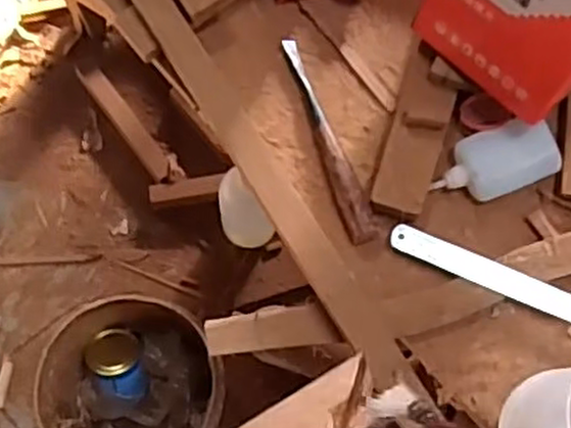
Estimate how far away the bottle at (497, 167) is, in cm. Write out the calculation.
Opposite edges: (432, 187), (556, 140)
Real size ≈ 10.2 cm
Size in the image = √((556 - 432)² + (187 - 140)²) = 133 px
Focal length ≈ 740 px
Distance from the camera = focal length · real size / size in the image = 740 · 10.2 / 133 = 56.8 cm
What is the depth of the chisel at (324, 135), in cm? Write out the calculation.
Opposite edges: (281, 41), (370, 242)
Real size ≈ 17.2 cm
Size in the image = √((370 - 281)² + (242 - 41)²) = 220 px
Distance from the camera = focal length · real size / size in the image = 740 · 17.2 / 220 = 57.9 cm
